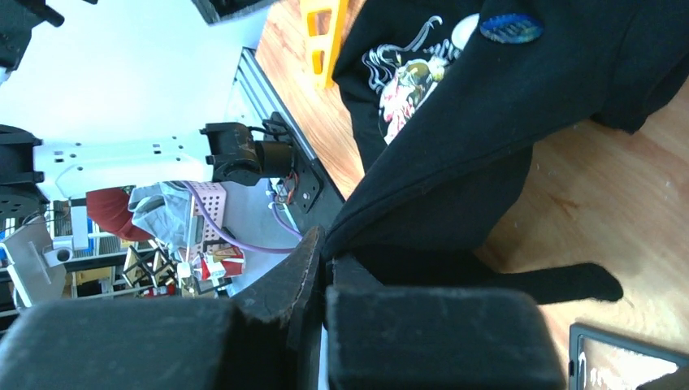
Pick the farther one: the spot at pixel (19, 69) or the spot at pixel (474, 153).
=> The spot at pixel (19, 69), by depth.
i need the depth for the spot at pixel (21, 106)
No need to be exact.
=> 624 mm from the camera.
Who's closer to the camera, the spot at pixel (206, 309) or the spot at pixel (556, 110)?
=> The spot at pixel (206, 309).
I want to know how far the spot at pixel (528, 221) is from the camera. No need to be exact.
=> 301 mm or so.
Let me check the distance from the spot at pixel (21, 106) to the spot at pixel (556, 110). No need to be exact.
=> Around 828 mm, point to point.
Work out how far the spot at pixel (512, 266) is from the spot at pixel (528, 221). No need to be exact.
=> Looks like 44 mm.
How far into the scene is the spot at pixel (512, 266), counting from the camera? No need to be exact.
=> Estimated at 314 mm.
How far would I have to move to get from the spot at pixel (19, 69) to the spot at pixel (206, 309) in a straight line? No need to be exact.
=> Straight line: 791 mm.
